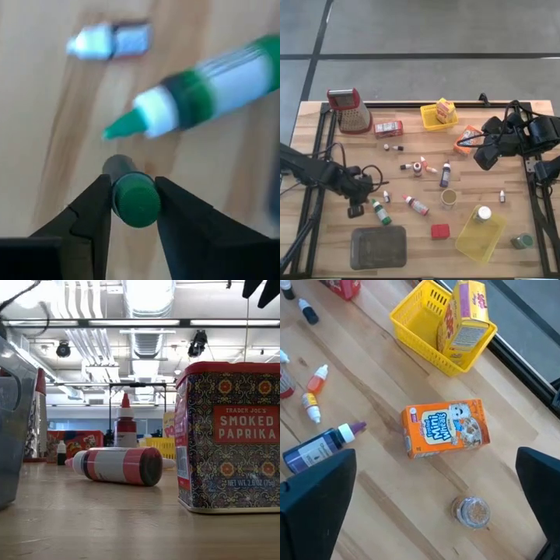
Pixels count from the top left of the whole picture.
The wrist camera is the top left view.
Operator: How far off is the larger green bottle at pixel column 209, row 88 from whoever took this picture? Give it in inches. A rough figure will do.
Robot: 6 inches
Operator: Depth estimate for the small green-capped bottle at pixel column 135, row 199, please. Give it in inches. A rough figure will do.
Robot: 4 inches
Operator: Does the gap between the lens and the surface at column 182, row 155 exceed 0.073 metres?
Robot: yes
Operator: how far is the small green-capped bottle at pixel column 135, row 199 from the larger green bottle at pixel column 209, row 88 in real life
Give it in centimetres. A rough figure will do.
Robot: 8 centimetres
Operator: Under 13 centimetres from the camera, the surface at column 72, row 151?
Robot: no
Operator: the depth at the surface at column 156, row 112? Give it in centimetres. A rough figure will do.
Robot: 14 centimetres
